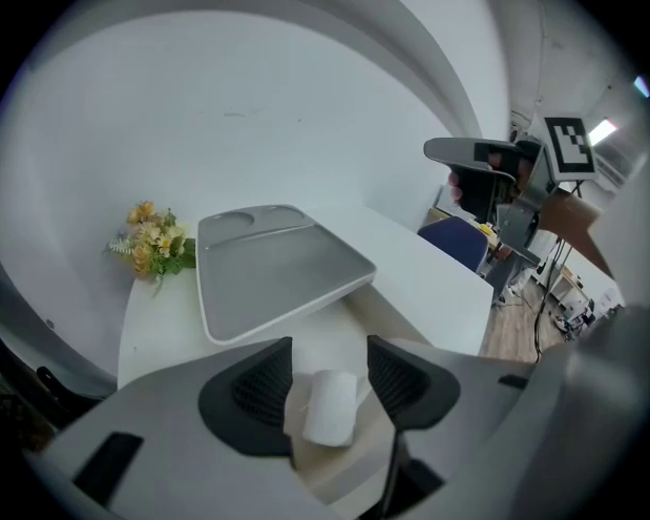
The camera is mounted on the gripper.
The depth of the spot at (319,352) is 200 millimeters.
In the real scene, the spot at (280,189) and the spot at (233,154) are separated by 168 millimeters, point to point.
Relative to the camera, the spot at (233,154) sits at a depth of 323 millimeters.
